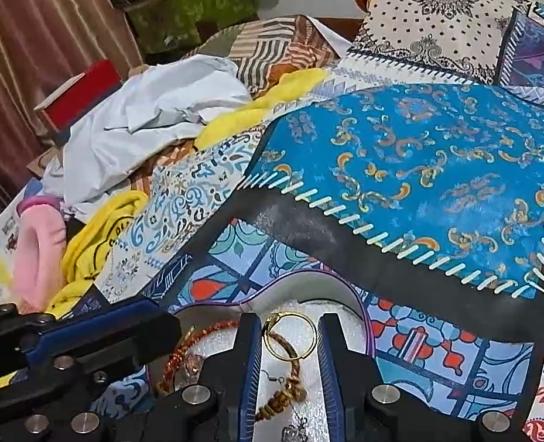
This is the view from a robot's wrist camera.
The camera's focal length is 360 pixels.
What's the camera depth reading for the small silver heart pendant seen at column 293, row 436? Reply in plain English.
The camera sees the small silver heart pendant seen at column 293, row 436 at a depth of 12.0 cm.
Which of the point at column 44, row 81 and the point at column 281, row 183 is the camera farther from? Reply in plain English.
Of the point at column 44, row 81 and the point at column 281, row 183, the more distant from the viewpoint is the point at column 44, row 81.
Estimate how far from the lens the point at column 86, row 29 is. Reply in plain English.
The camera sees the point at column 86, row 29 at a depth of 135.7 cm.
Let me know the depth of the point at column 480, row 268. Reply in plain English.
Relative to the camera, the point at column 480, row 268 sits at a depth of 17.6 cm.
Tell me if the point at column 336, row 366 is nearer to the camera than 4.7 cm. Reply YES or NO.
NO
